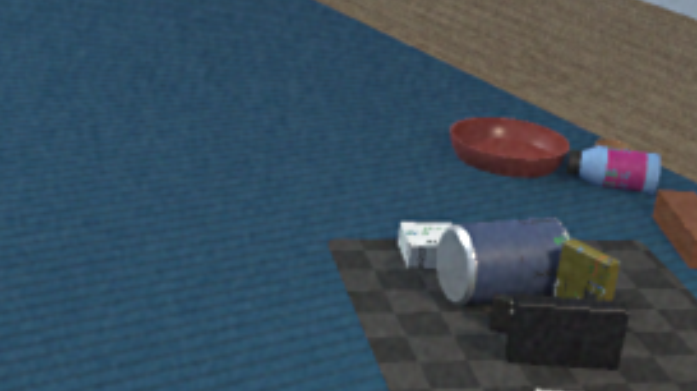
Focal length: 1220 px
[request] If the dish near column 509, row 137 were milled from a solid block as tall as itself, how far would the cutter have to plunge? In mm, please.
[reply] 24
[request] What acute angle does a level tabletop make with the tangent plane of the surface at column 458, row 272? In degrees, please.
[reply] 90
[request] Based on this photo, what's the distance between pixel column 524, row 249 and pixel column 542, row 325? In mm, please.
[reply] 104
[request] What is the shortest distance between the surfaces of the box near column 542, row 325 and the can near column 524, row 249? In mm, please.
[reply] 60
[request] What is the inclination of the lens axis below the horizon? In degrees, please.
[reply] 22
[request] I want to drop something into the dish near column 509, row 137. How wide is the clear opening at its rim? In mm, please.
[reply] 143
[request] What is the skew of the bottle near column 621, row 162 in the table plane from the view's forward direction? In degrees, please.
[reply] 84
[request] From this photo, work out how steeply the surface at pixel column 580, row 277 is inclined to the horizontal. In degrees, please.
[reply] 90
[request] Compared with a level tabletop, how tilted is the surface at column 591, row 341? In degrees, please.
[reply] 90
